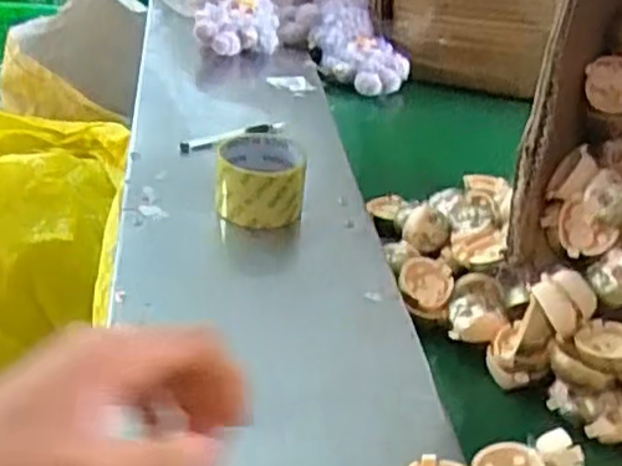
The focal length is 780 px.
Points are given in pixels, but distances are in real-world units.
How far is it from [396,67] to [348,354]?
24.00 inches

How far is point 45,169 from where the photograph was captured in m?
0.942

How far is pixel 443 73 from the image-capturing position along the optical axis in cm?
116.5

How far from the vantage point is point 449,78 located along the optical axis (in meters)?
1.168

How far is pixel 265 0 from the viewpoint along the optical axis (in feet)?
3.746

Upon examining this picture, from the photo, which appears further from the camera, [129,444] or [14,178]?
[14,178]

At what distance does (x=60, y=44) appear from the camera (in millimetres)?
1310

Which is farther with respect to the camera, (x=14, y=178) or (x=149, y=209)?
(x=14, y=178)

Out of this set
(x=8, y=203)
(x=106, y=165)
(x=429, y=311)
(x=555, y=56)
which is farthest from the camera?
(x=106, y=165)

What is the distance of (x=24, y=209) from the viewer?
2.947 ft

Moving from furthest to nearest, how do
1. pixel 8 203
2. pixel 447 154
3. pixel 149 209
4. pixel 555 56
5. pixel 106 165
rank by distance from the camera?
pixel 447 154, pixel 106 165, pixel 8 203, pixel 149 209, pixel 555 56

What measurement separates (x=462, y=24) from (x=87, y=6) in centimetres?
60.1

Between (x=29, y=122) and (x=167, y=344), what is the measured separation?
87.1 cm

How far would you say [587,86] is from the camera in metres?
0.667

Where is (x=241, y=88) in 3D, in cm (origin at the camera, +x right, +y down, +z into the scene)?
(-9.6, -20.2, 110.7)

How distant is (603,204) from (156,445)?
16.60 inches

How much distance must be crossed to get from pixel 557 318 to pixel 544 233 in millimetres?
99

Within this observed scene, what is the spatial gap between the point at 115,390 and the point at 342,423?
0.752ft

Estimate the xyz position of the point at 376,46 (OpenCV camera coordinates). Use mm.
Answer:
(95, -269, 1133)

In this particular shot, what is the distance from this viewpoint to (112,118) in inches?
42.03

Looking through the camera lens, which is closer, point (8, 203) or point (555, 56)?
point (555, 56)

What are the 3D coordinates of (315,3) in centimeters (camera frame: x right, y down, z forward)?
(0.7, -34.4, 117.9)

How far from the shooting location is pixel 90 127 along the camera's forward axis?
105.6cm
